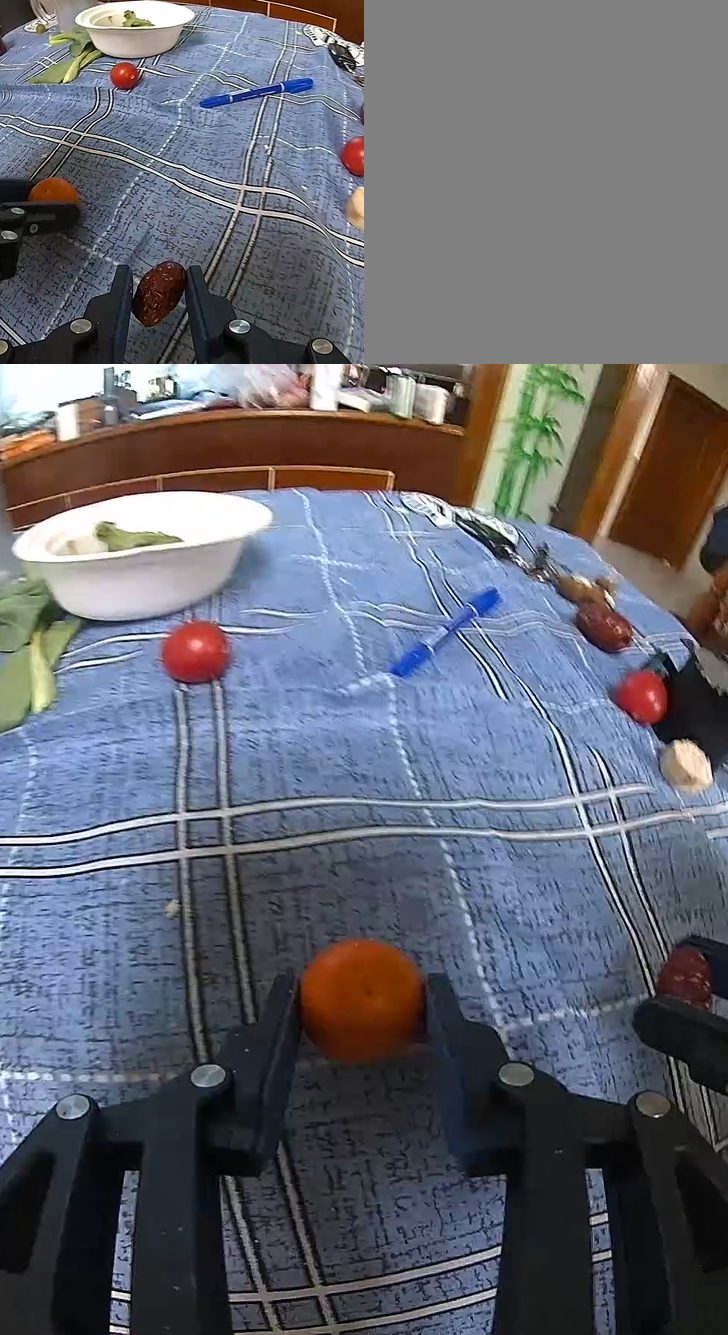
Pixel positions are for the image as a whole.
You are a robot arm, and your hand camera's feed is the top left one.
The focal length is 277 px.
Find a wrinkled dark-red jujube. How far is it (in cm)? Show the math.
Pixel: (158, 292)
Edge pixels: (135, 318), (182, 265)
Size in the image = sqrt((182 - 135)**2 + (318 - 265)**2) = 71 px
Physical size ~ 3.1 cm
Distance from the camera = focal length * physical size / size in the image = 277 * 3.1 / 71 = 12.1 cm
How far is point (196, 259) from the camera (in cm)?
15.0
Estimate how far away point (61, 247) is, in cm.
16.6
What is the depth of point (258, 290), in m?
0.134
